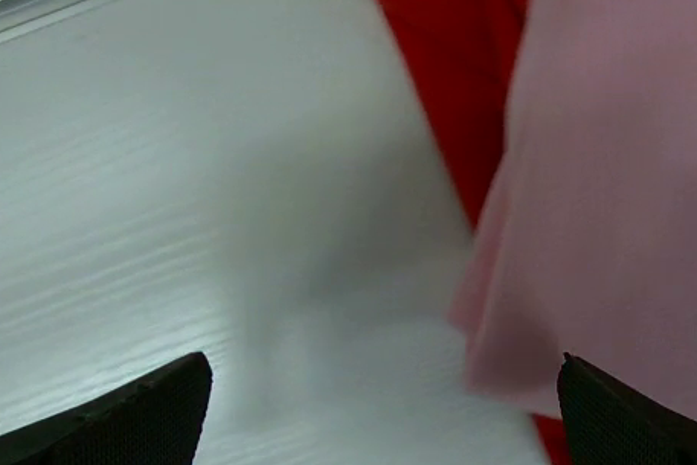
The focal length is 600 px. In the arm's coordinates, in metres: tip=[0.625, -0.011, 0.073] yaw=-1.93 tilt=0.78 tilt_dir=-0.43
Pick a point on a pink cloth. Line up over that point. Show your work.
Pink cloth: pixel (677, 235)
Going straight down, the gripper lands at: (378, 336)
Gap right in the picture ≈ 0.095 m
Gap up in the picture ≈ 0.034 m
Picture right, in the arm's axes = (cos(yaw), sin(yaw)) = (cos(-1.93), sin(-1.93)) = (-0.352, -0.936)
Picture up, in the arm's axes = (-sin(yaw), cos(yaw)) = (0.936, -0.352)
Move = gap right * picture right + gap up * picture up = 0.095 * (-0.352, -0.936) + 0.034 * (0.936, -0.352) = (-0.002, -0.101) m
New position = tip + move = (0.625, -0.011) + (-0.002, -0.101) = (0.623, -0.112) m
Length of the move = sqrt((-0.002)^2 + (-0.101)^2) = 0.101 m
Lined up before moving (within 0.02 m)? 0.101 >= 0.02, so no
